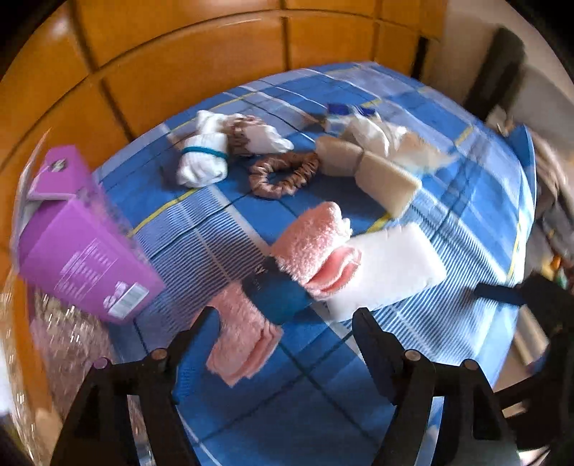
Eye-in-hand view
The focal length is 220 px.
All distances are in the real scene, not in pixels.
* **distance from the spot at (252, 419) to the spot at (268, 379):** 3.3 centimetres
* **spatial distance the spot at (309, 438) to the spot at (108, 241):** 17.6 centimetres
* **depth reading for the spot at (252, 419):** 11.5 centimetres
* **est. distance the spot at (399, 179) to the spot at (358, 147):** 4.8 centimetres
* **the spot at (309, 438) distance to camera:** 10.7 centimetres
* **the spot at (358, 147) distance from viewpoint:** 17.7 centimetres
